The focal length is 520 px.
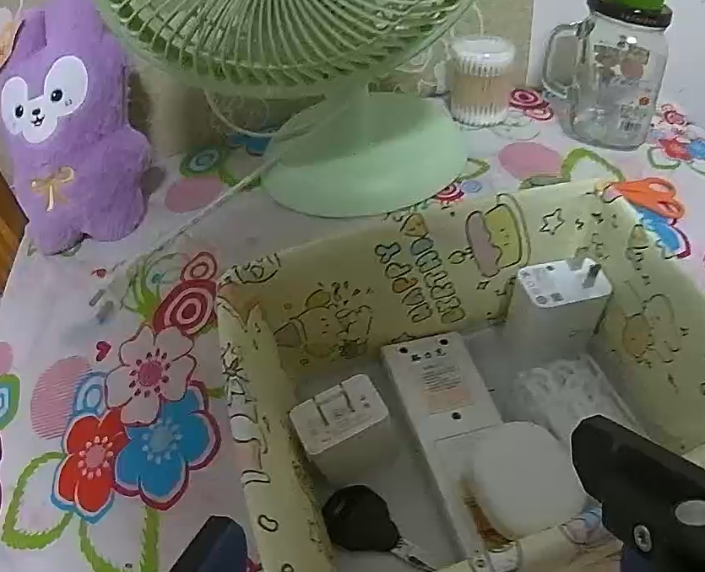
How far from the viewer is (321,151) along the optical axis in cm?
41.2

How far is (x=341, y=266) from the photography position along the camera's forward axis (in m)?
0.231

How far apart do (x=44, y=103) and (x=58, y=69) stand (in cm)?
2.9

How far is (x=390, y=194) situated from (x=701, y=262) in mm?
238

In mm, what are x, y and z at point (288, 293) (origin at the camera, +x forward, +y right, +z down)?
(233, -29, 3)

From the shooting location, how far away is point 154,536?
24.2 centimetres

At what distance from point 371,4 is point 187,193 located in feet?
0.872

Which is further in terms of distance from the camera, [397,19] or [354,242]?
[397,19]

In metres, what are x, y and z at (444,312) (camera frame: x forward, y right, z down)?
(0.267, 0.048, 0.014)

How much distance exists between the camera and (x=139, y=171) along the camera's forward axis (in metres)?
0.409

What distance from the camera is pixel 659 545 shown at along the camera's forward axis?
0.062m

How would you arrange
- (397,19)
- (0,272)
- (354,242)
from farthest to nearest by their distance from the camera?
1. (0,272)
2. (397,19)
3. (354,242)

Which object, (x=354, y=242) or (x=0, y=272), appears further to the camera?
(x=0, y=272)

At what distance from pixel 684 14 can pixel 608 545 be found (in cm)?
60.9

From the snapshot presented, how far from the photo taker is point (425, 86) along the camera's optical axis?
50.3cm

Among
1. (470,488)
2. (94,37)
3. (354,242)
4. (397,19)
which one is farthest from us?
(94,37)

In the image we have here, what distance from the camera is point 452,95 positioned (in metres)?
0.460

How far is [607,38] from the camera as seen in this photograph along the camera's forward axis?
0.353 m

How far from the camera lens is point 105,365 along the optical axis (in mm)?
329

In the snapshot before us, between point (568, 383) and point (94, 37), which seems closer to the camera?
point (568, 383)

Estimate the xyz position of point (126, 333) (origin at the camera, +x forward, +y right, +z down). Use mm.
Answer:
(344, -162, 28)

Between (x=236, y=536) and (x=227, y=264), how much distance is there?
288 millimetres

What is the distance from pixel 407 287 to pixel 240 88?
163 mm
